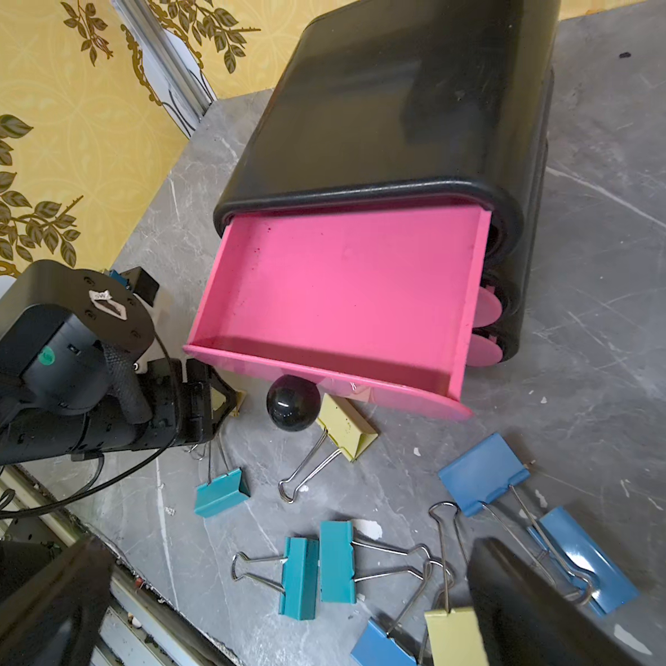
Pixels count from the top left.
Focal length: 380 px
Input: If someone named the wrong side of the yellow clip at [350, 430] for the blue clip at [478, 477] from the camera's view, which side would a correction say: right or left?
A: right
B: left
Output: A: right
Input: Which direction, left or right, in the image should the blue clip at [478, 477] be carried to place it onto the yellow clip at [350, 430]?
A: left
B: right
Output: A: left
